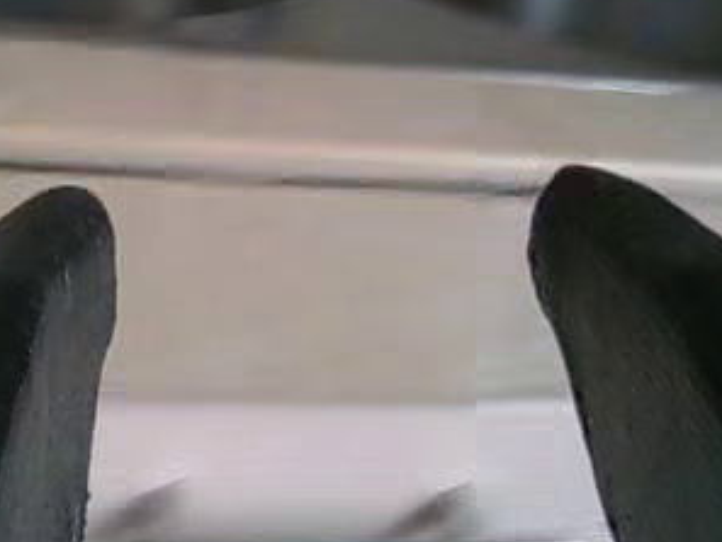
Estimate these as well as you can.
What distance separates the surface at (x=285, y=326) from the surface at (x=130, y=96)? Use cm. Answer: 7.9 cm
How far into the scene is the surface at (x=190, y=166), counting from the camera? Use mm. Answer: 248 mm
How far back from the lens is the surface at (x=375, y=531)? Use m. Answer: 0.338 m
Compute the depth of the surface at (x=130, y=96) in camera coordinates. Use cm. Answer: 26.7 cm
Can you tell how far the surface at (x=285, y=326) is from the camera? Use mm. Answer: 282 mm
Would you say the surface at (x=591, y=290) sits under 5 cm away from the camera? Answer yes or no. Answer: no
